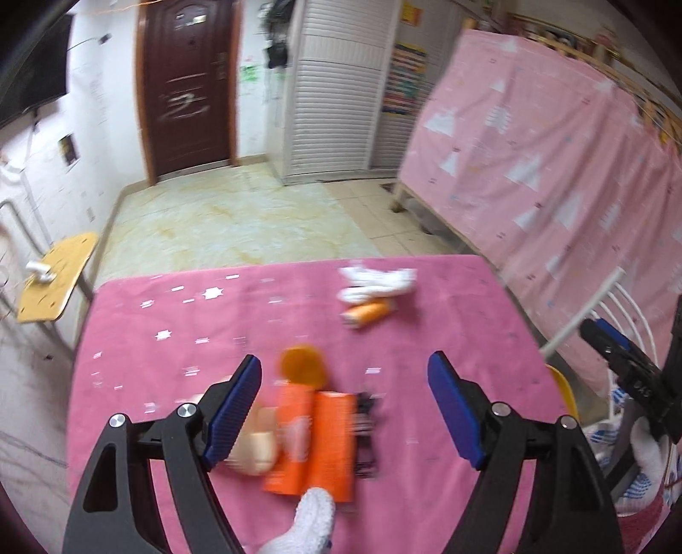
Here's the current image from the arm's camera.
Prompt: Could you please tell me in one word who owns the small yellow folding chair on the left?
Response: Unknown

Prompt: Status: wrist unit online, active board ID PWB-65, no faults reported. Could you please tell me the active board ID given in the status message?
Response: The active board ID is PWB-65.

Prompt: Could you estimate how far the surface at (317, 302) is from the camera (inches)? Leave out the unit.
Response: 11.3

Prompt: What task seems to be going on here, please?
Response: Handling small items on a table

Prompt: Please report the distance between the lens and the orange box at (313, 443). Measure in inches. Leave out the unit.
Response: 6.8

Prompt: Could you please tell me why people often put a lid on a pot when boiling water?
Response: A lid traps heat and steam, so the water boils faster and uses less energy.

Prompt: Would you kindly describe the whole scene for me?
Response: A table with a pink cover holds several small items, including orange objects and something white and crumpled, with black gripper jaws in the foreground. Behind it are a tiled floor, a dark brown door, white louvred doors and a pink curtain with pale tree-like shapes hanging on the right. The view is slightly blurry.

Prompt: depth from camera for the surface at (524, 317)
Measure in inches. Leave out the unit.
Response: 46.0

